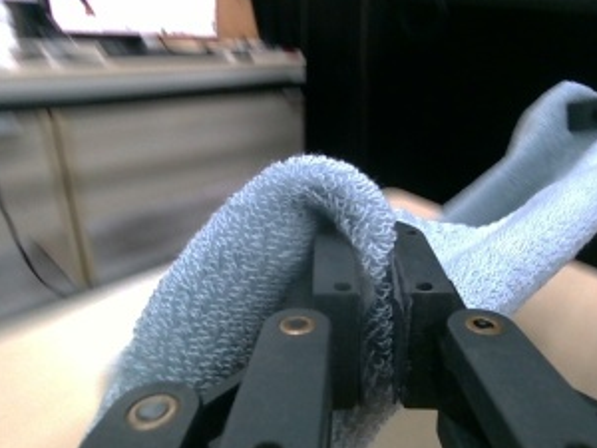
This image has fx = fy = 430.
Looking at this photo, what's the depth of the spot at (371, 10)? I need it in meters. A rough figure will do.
1.49 m.
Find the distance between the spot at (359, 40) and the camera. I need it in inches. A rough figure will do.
60 in.
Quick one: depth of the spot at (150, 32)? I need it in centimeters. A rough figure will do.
177 cm.
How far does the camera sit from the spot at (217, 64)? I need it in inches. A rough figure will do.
63 in.
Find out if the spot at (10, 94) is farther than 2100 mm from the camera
No.
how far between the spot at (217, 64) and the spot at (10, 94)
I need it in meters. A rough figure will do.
0.66 m.
